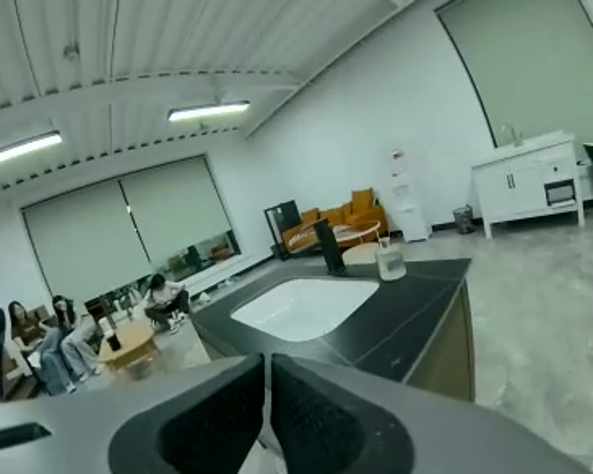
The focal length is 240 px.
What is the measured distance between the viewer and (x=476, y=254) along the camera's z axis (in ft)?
6.83

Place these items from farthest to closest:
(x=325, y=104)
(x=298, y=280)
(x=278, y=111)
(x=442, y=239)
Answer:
(x=278, y=111), (x=325, y=104), (x=442, y=239), (x=298, y=280)

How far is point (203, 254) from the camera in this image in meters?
4.55

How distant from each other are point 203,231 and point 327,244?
4.26 meters

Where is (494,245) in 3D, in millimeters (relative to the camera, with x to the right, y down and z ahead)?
(1908, 85, 2059)

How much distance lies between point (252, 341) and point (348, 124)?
11.943 ft

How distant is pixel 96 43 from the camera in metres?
1.32

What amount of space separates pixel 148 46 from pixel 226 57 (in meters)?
0.99

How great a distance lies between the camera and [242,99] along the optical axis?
374.5 centimetres

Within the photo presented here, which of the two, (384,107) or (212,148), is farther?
(212,148)

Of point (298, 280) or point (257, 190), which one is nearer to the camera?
point (298, 280)

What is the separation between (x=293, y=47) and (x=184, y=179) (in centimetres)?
304.4

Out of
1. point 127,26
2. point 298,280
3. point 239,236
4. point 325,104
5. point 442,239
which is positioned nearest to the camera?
point 298,280

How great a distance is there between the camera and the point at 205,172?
4.69m

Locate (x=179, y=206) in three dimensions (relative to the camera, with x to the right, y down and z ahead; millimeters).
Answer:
(-2213, -577, 4310)

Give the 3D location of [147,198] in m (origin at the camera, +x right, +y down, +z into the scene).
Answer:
(-2.696, -0.701, 3.928)

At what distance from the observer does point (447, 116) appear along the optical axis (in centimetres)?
254.3

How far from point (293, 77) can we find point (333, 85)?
0.67 metres

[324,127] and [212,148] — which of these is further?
[212,148]

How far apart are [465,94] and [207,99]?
3.46 metres

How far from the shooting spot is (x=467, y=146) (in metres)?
2.52

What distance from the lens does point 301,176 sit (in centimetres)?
453.7

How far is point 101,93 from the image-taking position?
1811 mm
